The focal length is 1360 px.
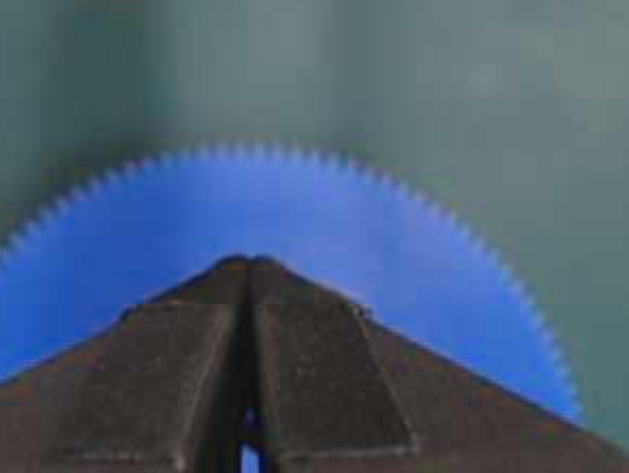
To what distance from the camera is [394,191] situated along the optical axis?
34.3 cm

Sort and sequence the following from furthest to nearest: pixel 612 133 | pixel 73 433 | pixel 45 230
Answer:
pixel 612 133
pixel 45 230
pixel 73 433

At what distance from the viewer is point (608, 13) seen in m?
0.385

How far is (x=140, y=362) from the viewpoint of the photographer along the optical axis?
12.0cm

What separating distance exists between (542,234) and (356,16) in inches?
3.06

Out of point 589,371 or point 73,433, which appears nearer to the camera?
point 73,433

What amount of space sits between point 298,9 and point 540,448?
0.923ft

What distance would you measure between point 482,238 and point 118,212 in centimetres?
9.2

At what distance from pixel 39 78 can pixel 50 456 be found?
262 mm

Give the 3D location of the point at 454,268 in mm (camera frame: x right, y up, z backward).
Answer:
(35, -8, -337)

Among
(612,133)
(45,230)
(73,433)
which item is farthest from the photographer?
(612,133)

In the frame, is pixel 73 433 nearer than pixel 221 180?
Yes

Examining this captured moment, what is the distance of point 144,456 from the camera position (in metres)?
0.102

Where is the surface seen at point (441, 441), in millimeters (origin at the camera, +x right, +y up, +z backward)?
(9, -15, -100)

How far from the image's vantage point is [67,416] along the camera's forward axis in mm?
107

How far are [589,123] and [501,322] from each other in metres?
0.069

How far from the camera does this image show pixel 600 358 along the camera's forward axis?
1.116 ft

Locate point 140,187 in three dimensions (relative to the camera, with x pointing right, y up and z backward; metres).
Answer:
(-0.043, 0.012, -0.332)

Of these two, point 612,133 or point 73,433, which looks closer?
point 73,433

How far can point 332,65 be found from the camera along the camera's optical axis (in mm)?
361

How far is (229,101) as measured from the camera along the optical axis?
0.353m

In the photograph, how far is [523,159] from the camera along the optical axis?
14.15 inches

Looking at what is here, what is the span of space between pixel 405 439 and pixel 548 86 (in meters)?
0.282
